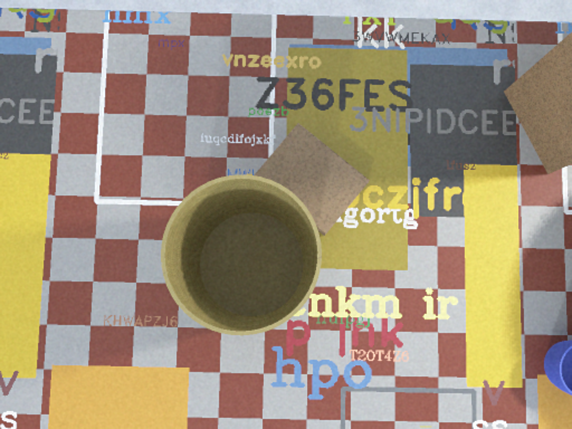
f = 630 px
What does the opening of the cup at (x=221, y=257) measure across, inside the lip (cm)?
7.2 cm
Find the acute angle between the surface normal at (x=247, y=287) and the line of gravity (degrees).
0 degrees
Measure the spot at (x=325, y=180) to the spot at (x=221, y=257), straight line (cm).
8.5 cm
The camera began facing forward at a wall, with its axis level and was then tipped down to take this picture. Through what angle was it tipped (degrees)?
83 degrees
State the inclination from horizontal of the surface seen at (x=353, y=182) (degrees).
0 degrees
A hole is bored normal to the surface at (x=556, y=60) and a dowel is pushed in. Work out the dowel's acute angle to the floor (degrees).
0 degrees
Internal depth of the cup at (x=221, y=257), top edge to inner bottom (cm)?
11.7 cm
